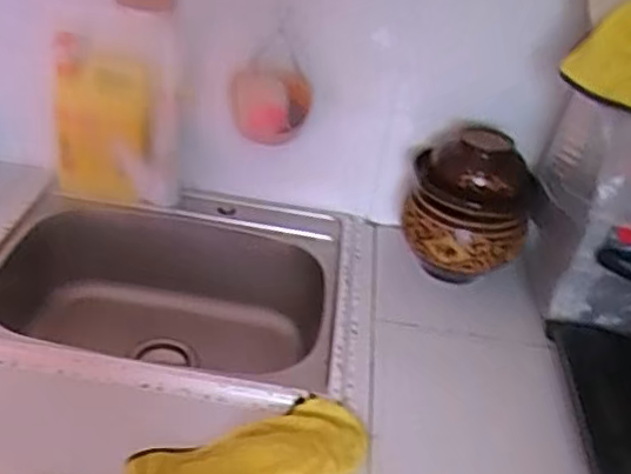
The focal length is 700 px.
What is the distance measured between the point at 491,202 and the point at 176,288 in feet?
1.75

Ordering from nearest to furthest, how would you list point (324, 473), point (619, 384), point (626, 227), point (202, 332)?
point (324, 473)
point (626, 227)
point (619, 384)
point (202, 332)

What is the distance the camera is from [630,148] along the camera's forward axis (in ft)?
2.52

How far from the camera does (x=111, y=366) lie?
2.709 feet

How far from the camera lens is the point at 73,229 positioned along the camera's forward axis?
1151mm

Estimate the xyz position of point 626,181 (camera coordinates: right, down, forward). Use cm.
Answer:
(33.0, -5.8, 76.7)

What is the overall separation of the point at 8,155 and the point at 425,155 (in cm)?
71.9

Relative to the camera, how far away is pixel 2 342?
2.753 feet

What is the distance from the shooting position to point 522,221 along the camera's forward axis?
1.00 metres

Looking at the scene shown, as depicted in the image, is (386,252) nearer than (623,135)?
No

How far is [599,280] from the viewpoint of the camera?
90.6cm

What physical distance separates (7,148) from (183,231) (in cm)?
34.3

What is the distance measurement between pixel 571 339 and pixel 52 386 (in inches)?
26.72

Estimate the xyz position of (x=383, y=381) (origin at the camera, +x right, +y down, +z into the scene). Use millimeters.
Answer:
(91, 195, 947)

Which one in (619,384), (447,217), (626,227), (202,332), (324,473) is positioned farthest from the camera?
(202,332)

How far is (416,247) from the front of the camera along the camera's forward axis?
40.11 inches

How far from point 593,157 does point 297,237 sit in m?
0.47

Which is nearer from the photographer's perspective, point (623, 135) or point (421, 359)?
point (623, 135)

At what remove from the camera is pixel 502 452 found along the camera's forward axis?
0.90 metres

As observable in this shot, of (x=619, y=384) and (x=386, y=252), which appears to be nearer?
(x=619, y=384)

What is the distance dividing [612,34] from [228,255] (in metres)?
0.64

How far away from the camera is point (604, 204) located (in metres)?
0.78

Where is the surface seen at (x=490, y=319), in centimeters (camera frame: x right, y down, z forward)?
(25.1, 11.8, 102.2)
